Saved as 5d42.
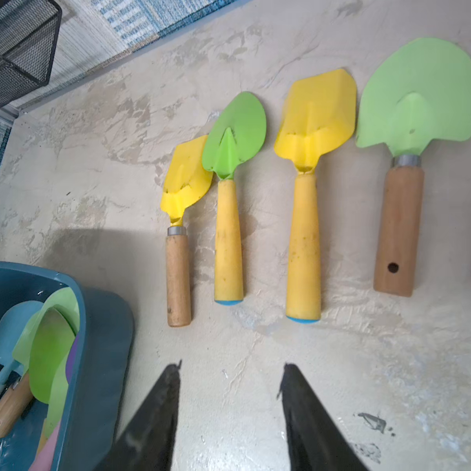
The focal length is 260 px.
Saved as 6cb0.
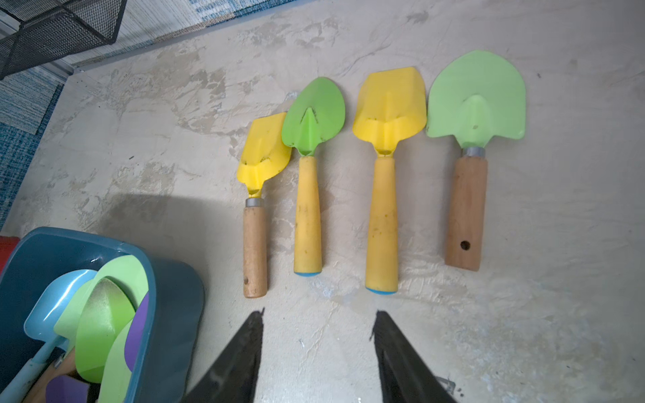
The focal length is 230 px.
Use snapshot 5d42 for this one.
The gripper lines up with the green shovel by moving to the right.
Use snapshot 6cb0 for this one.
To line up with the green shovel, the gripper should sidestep right.
